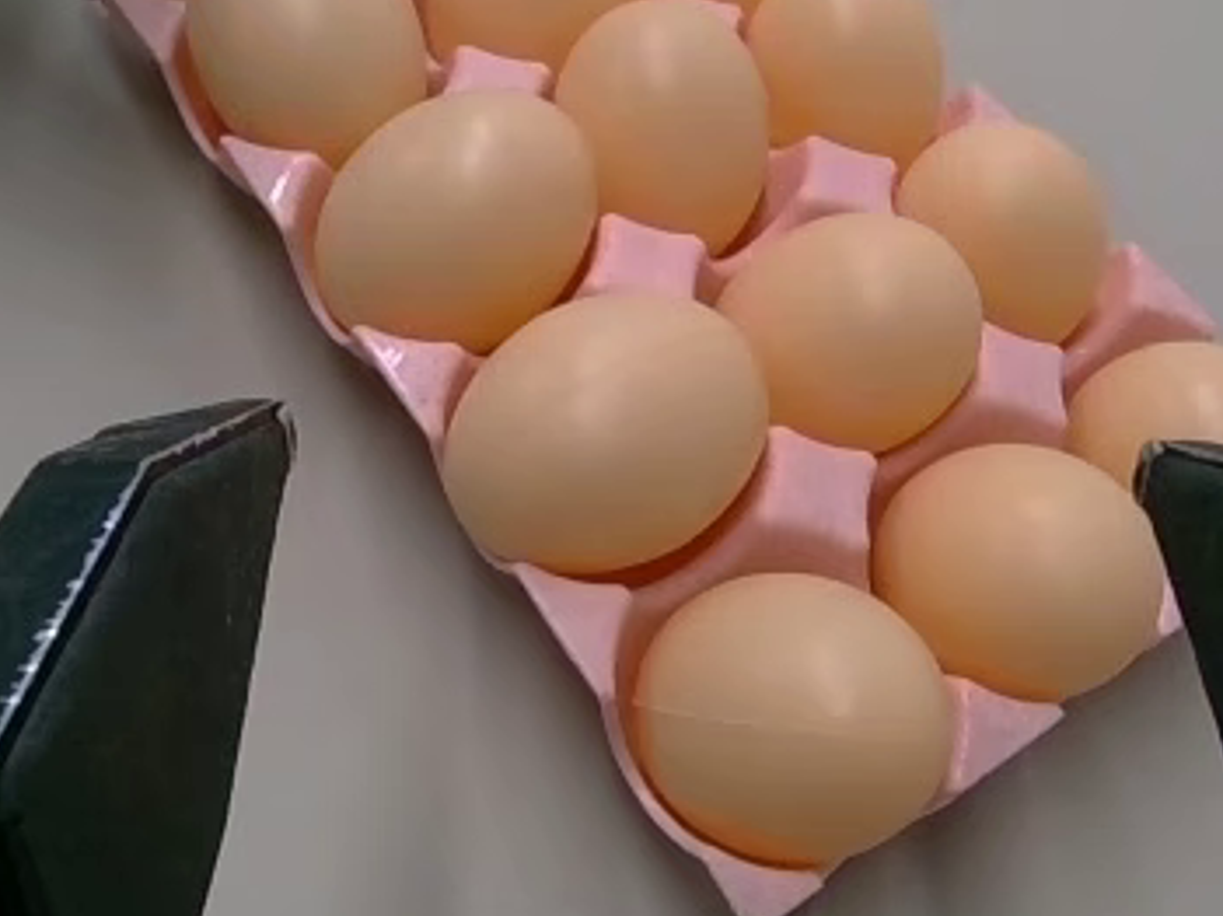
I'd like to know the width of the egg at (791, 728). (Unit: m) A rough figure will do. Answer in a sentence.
I'd estimate 0.04 m.
